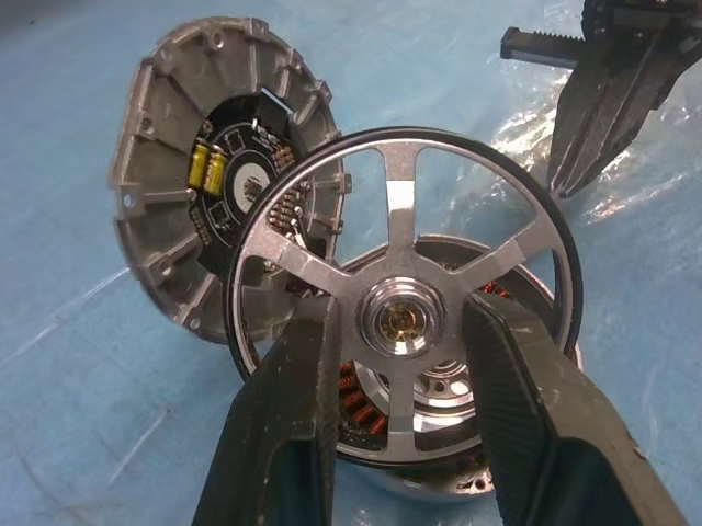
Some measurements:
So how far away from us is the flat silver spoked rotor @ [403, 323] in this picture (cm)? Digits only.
9.3

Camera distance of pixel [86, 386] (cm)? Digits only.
17.0

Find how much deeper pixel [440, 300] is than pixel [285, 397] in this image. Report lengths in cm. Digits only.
3.0

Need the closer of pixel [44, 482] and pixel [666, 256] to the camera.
pixel [44, 482]

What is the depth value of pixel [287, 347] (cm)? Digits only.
7.2

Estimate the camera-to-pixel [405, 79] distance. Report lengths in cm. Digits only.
30.0

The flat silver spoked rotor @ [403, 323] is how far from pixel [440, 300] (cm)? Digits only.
0.9

